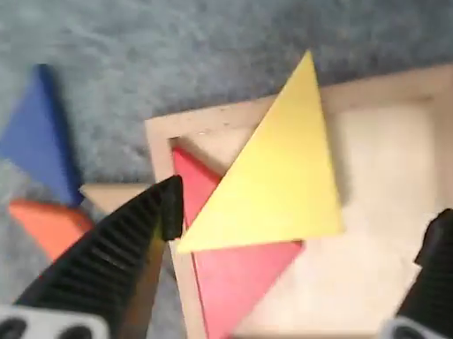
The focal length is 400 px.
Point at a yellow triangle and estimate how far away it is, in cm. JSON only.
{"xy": [275, 195], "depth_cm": 15.9}
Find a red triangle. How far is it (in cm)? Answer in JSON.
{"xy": [235, 276], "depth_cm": 17.4}
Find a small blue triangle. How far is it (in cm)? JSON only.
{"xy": [34, 139], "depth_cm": 18.3}
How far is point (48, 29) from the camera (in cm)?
18.1
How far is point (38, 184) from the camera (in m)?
0.196
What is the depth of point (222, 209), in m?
0.165
